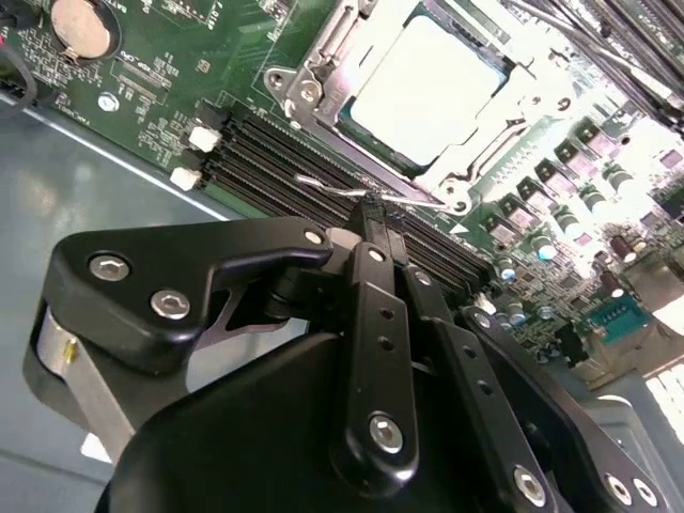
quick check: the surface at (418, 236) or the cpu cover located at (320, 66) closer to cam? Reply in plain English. I'd say the cpu cover located at (320, 66).
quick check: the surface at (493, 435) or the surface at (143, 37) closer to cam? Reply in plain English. I'd say the surface at (493, 435).
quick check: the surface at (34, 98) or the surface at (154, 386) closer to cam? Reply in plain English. I'd say the surface at (154, 386).
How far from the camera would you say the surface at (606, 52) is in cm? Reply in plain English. Roughly 14.7 centimeters.
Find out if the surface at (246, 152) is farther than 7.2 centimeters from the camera yes
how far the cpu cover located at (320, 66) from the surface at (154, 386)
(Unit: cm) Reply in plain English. Roughly 12.4 centimeters.
